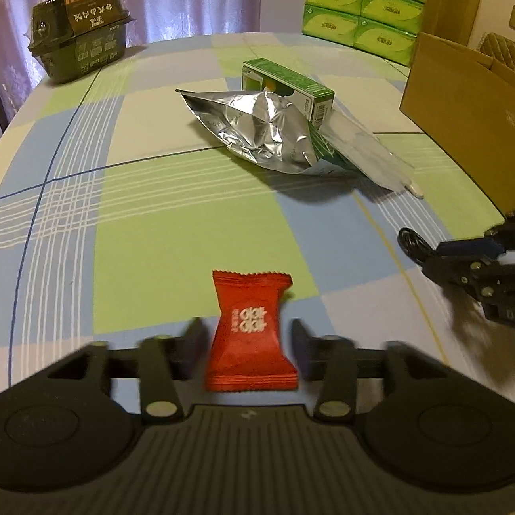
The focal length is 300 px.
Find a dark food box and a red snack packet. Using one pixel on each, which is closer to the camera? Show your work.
Dark food box: pixel (81, 40), depth ≈ 33.6 cm
Red snack packet: pixel (250, 329), depth ≈ 14.3 cm
Depths: 14.3 < 33.6
Closer: red snack packet
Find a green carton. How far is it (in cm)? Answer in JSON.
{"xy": [290, 85], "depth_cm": 24.9}
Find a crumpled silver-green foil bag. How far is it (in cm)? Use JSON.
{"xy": [263, 126], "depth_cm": 23.3}
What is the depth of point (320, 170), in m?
0.21
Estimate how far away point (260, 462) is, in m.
0.05
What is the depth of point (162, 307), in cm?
17.7
